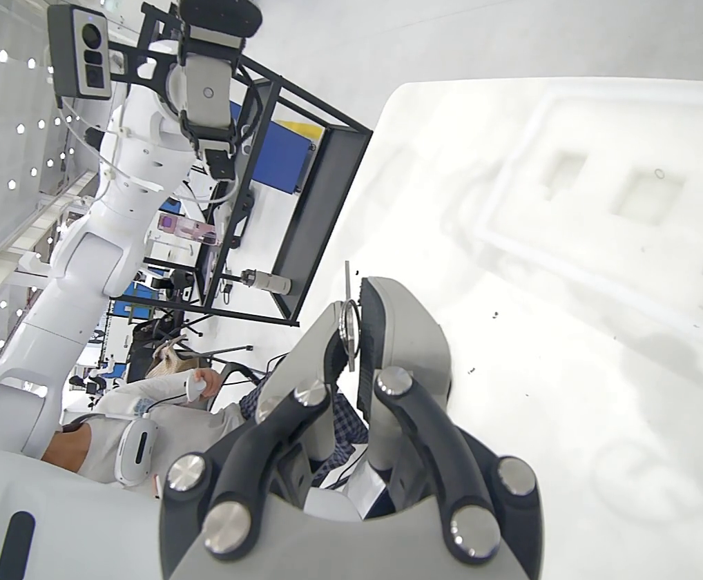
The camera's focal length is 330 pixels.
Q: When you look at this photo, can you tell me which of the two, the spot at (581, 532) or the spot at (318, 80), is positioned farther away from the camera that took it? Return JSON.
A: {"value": "spot at (318, 80)"}
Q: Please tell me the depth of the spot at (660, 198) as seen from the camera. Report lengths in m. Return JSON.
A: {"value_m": 0.29}
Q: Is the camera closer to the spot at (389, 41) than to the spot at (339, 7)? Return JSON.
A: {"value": true}
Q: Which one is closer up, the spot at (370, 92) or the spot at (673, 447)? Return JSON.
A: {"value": "spot at (673, 447)"}
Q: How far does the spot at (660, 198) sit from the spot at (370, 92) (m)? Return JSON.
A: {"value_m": 2.06}
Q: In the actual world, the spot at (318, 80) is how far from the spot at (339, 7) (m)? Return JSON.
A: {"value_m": 0.65}
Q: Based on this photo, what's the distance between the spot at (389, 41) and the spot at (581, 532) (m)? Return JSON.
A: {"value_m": 2.40}
